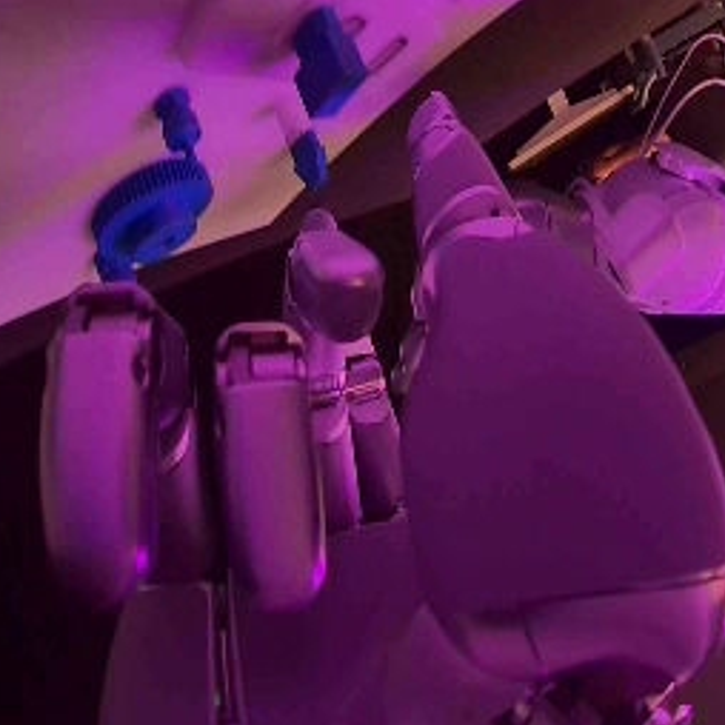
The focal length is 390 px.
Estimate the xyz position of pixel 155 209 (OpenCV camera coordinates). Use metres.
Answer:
(-0.094, -0.051, 0.155)

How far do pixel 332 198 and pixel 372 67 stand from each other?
0.232 metres

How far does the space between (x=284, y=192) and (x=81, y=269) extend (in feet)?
0.511

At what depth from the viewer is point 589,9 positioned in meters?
0.220

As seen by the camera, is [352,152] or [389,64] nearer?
[389,64]

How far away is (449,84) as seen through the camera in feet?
0.831

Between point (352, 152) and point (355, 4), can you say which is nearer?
point (355, 4)

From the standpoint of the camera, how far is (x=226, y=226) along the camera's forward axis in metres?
0.281

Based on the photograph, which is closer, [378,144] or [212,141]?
[212,141]

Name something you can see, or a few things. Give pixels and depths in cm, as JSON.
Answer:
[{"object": "gear", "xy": [149, 212], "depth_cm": 15.4}]

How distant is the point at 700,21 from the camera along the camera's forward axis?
2.172ft

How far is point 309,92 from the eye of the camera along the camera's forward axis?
110 millimetres

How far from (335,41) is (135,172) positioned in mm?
100

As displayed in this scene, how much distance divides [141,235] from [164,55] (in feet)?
0.256

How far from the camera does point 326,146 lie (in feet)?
0.808

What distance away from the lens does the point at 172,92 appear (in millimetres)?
113

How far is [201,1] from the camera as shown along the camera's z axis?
8.4 cm

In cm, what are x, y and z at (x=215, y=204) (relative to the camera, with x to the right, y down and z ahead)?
(-9.6, -7.8, 22.9)
